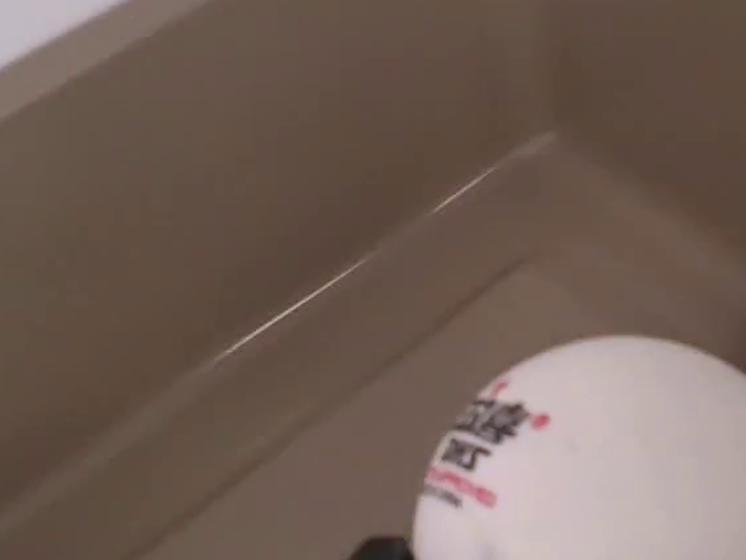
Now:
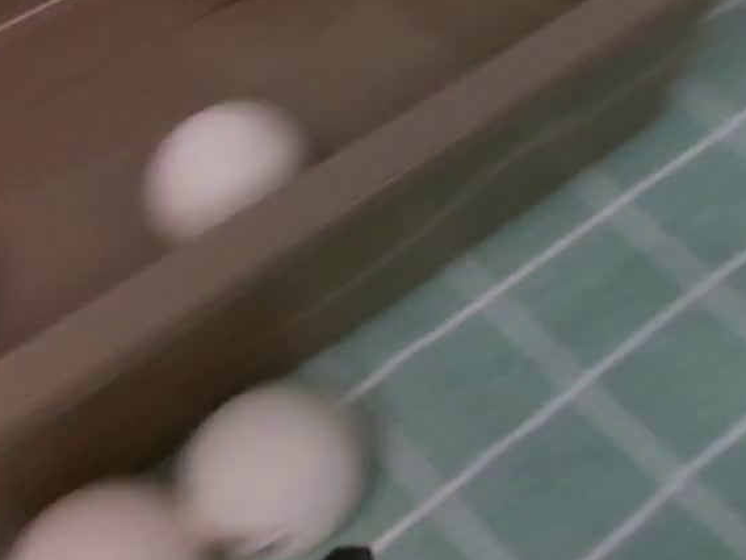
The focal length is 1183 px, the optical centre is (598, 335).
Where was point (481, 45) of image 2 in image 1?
hidden
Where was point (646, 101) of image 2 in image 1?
out of view
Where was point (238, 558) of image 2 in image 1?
out of view
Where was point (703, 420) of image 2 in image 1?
out of view
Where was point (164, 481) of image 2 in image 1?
out of view
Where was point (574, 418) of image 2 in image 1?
out of view
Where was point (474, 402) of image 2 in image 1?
out of view
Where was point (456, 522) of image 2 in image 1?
out of view
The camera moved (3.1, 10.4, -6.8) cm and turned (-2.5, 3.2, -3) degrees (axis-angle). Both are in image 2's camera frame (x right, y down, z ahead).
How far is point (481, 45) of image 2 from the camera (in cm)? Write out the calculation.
Same point in image 1: hidden, so can't triangulate
Estimated depth ≈ 39.0 cm
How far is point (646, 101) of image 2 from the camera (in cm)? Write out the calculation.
Same point in image 1: out of view, so can't triangulate
Estimated depth ≈ 31.1 cm
